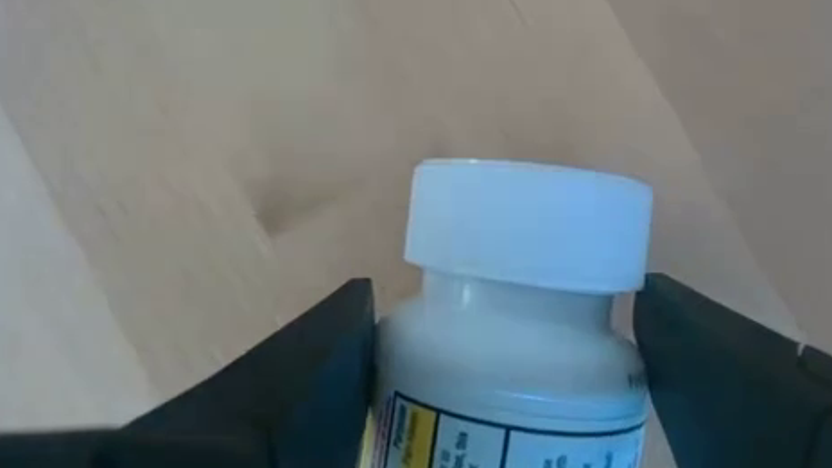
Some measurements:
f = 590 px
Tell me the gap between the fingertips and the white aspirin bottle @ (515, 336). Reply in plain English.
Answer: The gap from the gripper tips to the white aspirin bottle @ (515, 336) is around 2.5cm.
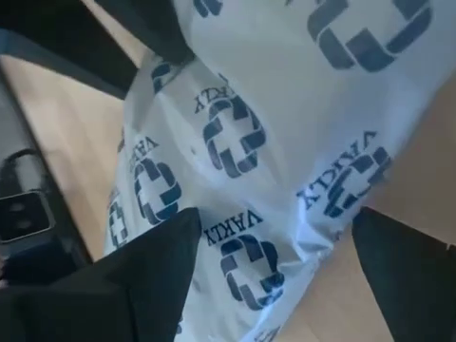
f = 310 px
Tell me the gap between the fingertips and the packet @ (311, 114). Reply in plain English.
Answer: The gap from the gripper tips to the packet @ (311, 114) is around 4.3cm.
